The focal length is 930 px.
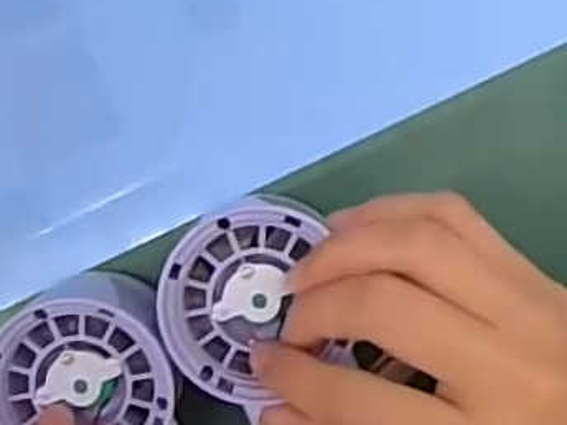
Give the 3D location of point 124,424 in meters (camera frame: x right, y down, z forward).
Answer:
(-0.052, 0.070, 0.298)

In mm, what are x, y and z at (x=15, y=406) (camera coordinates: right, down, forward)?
(-89, 64, 297)

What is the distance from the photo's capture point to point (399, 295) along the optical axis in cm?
26.1

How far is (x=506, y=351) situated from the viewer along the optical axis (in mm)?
259

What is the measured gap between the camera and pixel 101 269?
13.92 inches

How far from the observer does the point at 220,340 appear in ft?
0.995

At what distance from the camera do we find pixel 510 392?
25.5 centimetres

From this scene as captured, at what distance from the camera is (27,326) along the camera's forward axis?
0.964ft

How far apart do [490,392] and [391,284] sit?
40mm

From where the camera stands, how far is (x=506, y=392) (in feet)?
0.835

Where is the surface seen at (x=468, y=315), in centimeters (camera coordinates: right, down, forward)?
(5.1, 2.9, 26.3)

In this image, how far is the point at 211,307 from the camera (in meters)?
0.299

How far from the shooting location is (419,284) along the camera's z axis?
0.864 feet
